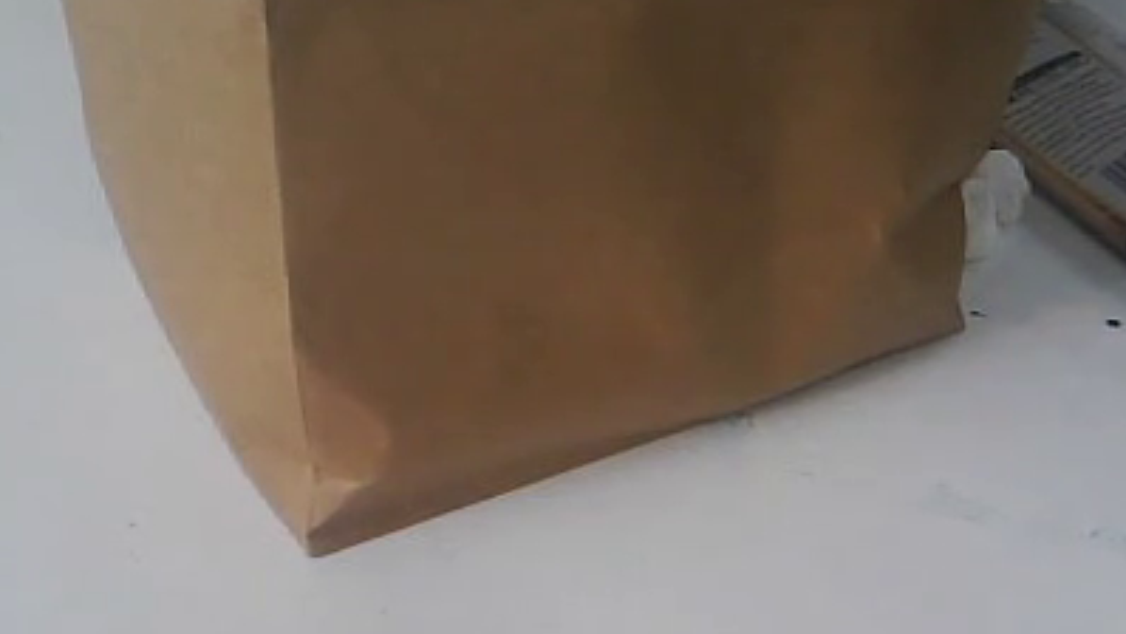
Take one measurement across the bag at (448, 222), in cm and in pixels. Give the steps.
Real span ≈ 22.6 cm
Endpoints: (117, 222), (963, 222)
Apparent span = 963 − 117 = 846 px
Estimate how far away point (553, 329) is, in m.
0.311
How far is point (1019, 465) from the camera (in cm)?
37.9
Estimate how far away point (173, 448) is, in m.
0.359
